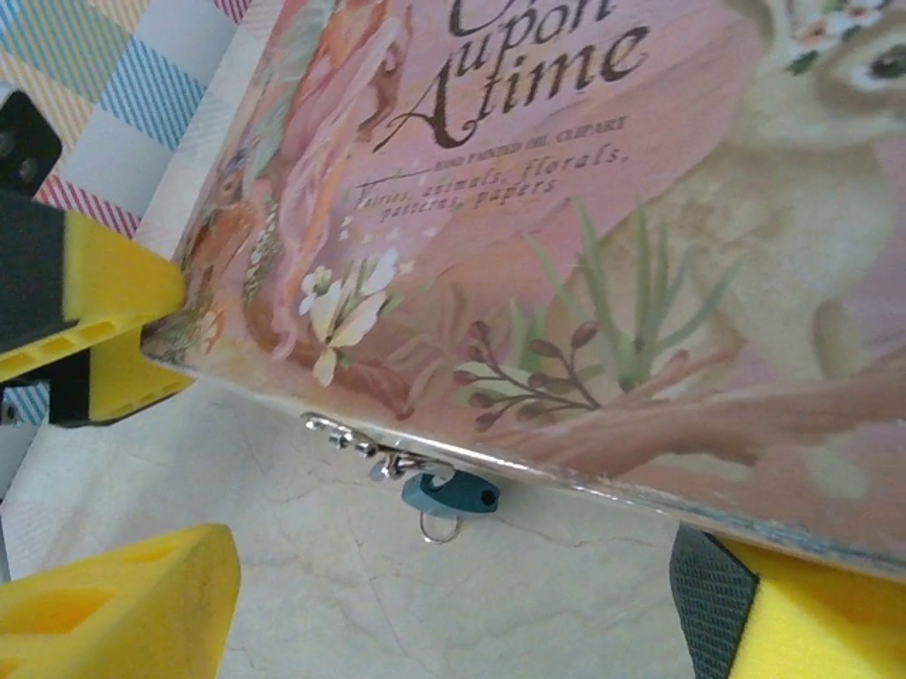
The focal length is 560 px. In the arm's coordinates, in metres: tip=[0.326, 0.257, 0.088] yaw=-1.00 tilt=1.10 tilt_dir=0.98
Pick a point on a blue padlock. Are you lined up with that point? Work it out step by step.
Blue padlock: at (450, 492)
Spot straight below the gripper: (635, 584)
Gap right in the image ≈ -0.044 m
Gap up in the image ≈ 0.027 m
Image right, in the arm's axes = (cos(yaw), sin(yaw)) = (cos(-1.00), sin(-1.00)) = (0.540, -0.841)
Image up, in the arm's axes = (-sin(yaw), cos(yaw)) = (0.841, 0.540)
Move = gap right × image right + gap up × image up = -0.044 × (0.540, -0.841) + 0.027 × (0.841, 0.540) = (-0.001, 0.052) m
Target = tip + move = (0.326, 0.257) + (-0.001, 0.052) = (0.325, 0.309) m
Distance to move = √((-0.001)² + 0.052²) = 0.052 m
Lined up (within 0.02 m)? 0.052 ≥ 0.02, so no
